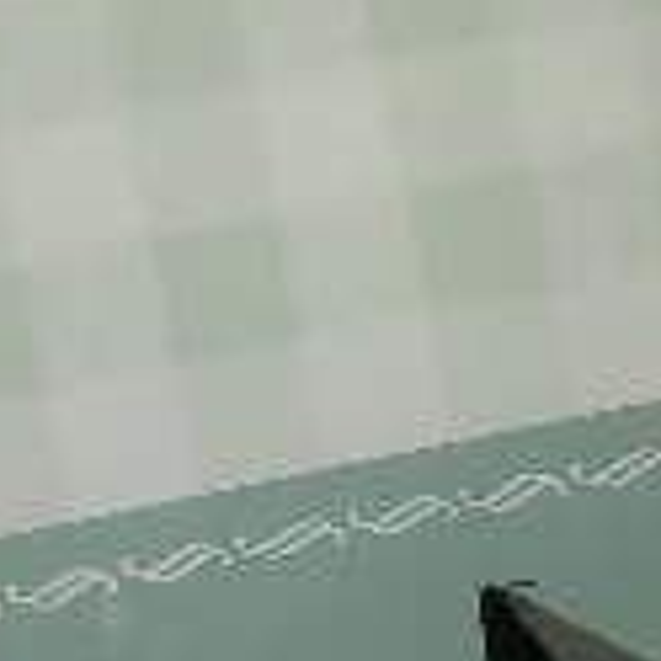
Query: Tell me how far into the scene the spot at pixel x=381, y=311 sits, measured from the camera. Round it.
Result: about 39 cm
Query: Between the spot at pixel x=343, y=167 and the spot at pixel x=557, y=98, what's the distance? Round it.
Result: about 7 cm
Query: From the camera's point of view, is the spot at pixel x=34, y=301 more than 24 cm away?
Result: yes
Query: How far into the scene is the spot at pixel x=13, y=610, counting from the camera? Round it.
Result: about 36 cm
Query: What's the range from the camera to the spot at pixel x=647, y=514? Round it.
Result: about 39 cm
